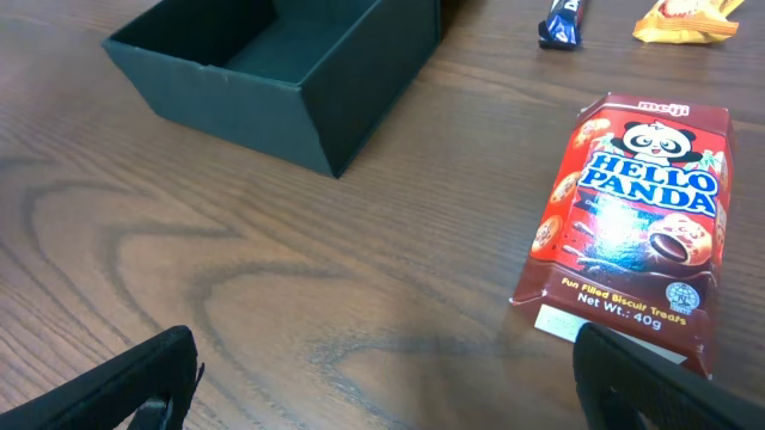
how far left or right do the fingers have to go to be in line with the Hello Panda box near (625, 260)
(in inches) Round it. right 4
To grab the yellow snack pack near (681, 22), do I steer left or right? right
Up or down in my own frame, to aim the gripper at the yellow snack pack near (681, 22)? up
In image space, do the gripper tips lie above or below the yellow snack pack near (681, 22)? below
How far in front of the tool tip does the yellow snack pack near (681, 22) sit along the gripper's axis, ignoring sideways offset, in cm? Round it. 25
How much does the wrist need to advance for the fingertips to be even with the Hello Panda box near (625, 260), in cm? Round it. 7
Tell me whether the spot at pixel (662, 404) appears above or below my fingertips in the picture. below
